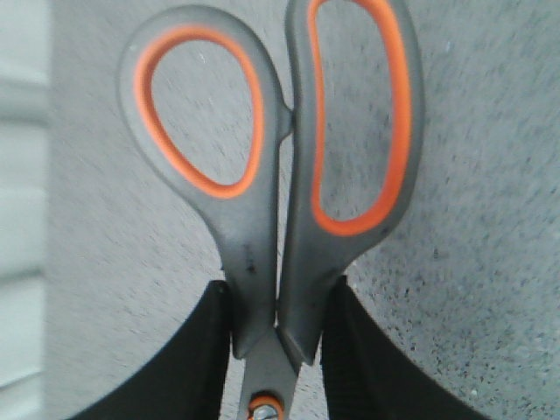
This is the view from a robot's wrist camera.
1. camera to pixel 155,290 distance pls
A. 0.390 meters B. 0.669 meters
A.
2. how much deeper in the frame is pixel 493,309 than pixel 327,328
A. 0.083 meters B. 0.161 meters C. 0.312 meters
B.
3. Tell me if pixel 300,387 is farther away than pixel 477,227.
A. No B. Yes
B.
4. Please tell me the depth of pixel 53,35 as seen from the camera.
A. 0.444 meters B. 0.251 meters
A.
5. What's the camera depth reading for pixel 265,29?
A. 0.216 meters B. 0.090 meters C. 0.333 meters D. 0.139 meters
C.
